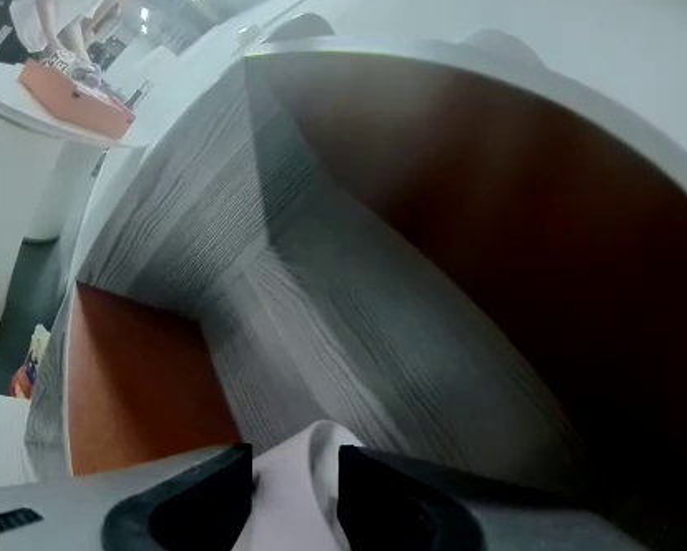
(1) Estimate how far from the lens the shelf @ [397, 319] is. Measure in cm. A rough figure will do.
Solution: 17 centimetres
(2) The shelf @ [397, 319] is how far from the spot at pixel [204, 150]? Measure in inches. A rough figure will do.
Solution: 7 inches
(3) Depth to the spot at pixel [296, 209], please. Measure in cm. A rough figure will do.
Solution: 24 centimetres
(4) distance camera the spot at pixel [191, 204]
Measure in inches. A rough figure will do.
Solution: 7 inches
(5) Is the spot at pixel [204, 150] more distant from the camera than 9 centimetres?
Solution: Yes
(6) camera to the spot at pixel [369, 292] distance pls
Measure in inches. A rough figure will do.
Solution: 7 inches
